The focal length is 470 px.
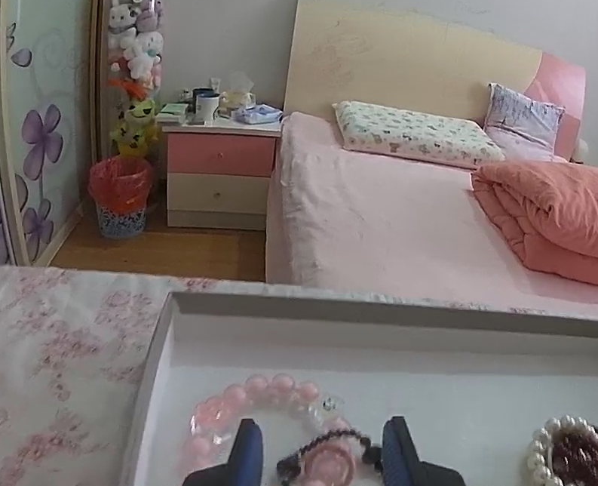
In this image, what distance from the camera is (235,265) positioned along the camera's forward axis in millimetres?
1738

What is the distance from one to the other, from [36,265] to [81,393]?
1538 mm

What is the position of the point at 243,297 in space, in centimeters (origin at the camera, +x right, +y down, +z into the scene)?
(-3.1, 3.1, 26.0)

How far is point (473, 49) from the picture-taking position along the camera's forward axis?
1928 mm

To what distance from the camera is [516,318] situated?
0.922 ft

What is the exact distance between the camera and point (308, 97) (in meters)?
2.00

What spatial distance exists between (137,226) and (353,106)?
1.01 m

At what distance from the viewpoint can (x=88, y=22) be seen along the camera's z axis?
1731 millimetres

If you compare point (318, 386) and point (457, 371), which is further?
point (457, 371)

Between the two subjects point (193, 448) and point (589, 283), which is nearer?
point (193, 448)

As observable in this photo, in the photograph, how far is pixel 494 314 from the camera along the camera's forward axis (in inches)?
10.98

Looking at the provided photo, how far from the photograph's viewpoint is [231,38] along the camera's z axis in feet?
6.34

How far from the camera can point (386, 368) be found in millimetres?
263

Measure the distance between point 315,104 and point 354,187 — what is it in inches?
31.05

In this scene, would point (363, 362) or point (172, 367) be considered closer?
point (172, 367)

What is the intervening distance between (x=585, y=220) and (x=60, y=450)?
45.93 inches

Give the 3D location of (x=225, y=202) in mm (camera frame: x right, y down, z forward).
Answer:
(-303, -172, 1914)
